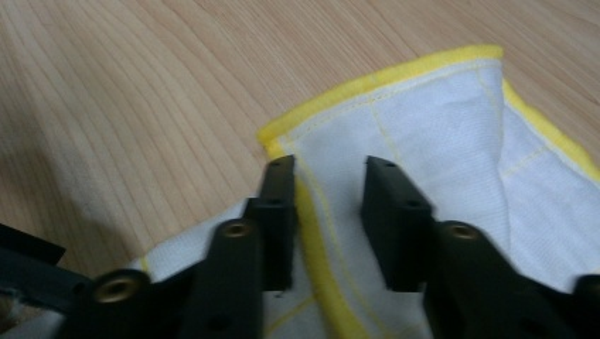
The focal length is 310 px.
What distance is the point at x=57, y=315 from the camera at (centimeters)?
7.5 cm

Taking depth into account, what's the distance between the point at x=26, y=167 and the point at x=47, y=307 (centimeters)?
7.8 cm

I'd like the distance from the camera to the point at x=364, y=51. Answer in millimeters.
163 mm

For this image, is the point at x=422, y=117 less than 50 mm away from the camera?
nope

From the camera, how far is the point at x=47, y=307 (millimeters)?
62 mm

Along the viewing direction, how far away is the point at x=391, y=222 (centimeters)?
7.5 cm

